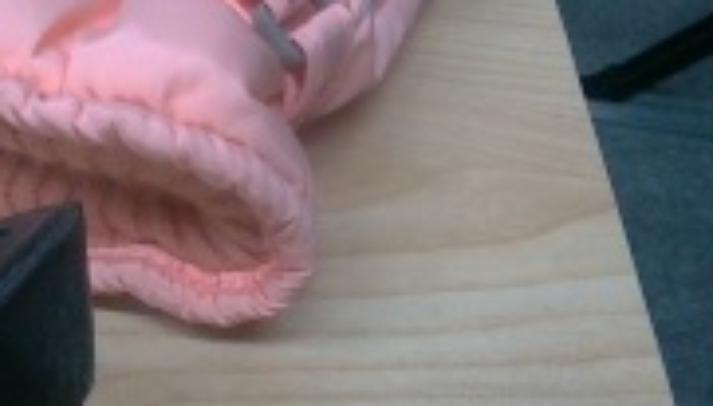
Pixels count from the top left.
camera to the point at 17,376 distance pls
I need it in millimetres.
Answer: 77 millimetres
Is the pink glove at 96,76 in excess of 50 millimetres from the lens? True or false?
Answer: true
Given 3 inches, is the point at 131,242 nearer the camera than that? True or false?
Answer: false
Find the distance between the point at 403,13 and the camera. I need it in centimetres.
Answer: 20.2 centimetres
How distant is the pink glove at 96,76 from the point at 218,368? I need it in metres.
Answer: 0.053 metres
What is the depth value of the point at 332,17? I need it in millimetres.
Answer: 159 millimetres
